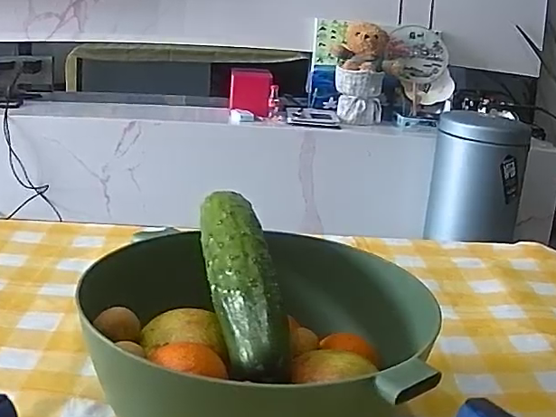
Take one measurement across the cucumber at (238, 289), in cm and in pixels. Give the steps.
Real size ≈ 3.6 cm
Edges: (210, 297), (276, 280)
Apparent size = √((276 - 210)² + (297 - 280)²) = 68 px
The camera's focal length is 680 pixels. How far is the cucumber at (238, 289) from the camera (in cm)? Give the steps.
Depth = focal length × real size / apparent size = 680 × 3.6 / 68 = 36.0 cm
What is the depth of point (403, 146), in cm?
182.4
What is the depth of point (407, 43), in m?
1.935
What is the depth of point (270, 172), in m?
1.849
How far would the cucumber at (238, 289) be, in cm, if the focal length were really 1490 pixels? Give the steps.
Depth = focal length × real size / apparent size = 1490 × 3.6 / 68 = 78.9 cm
